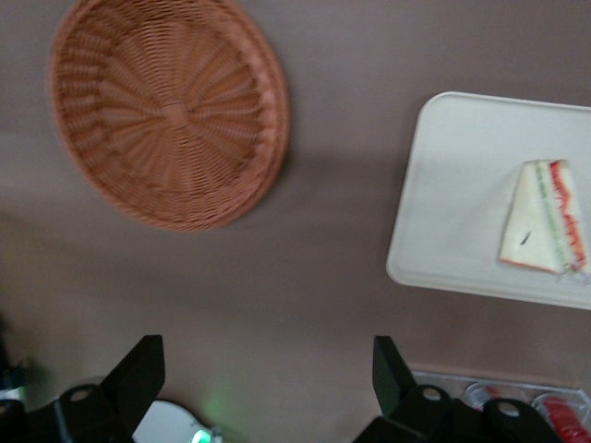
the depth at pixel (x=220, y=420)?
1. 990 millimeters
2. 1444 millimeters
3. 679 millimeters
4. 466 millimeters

3

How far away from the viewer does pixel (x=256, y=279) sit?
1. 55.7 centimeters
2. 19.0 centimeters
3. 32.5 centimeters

1

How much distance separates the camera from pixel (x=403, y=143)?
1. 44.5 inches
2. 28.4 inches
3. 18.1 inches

3

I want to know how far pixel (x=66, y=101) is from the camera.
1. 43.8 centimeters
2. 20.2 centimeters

1

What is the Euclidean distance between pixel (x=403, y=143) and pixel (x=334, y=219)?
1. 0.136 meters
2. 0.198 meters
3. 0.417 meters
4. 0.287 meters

1

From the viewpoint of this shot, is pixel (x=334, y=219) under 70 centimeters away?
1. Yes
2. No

1

